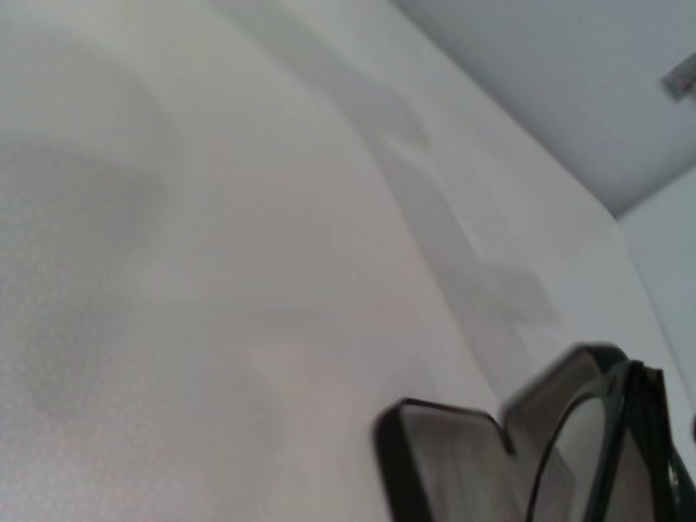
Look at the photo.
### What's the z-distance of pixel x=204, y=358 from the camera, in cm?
19.9

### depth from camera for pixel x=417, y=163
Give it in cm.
40.0

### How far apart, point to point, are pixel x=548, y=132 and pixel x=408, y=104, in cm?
22.0

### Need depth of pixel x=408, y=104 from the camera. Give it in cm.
44.6

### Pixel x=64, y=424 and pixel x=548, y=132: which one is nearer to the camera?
pixel x=64, y=424

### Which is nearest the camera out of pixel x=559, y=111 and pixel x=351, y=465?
pixel x=351, y=465

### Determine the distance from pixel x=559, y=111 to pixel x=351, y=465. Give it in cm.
47.1

